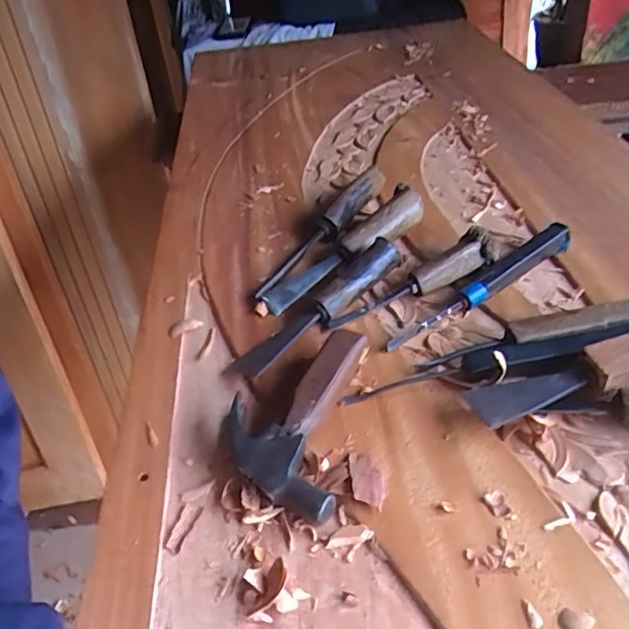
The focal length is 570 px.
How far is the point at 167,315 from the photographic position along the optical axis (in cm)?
53.2

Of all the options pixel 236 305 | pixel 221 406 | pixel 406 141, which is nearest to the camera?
pixel 221 406

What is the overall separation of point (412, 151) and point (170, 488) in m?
0.541

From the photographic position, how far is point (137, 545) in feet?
1.181

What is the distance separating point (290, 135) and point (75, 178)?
0.574 m

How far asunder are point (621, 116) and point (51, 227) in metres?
1.116

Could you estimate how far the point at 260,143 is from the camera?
31.96 inches

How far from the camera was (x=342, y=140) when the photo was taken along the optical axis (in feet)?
2.681

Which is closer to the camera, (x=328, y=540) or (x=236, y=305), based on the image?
(x=328, y=540)

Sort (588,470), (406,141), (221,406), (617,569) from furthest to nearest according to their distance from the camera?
(406,141)
(221,406)
(588,470)
(617,569)

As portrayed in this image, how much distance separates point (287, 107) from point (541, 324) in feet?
1.970

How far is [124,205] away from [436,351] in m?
0.922

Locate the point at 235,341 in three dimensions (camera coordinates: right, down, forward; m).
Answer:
(-0.071, 0.024, 0.506)

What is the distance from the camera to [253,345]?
497mm

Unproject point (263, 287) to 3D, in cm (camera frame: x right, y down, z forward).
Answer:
(-5.0, -2.7, 55.0)

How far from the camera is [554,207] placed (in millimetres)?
605

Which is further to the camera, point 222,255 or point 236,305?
point 222,255

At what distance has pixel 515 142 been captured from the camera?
2.368 ft

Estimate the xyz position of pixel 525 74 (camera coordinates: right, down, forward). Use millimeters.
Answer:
(344, -391, 925)

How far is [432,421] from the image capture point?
1.365ft

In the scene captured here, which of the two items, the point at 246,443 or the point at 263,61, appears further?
the point at 263,61

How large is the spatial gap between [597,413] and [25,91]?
1.114 m

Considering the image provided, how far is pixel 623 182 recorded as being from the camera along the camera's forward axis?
0.613 meters
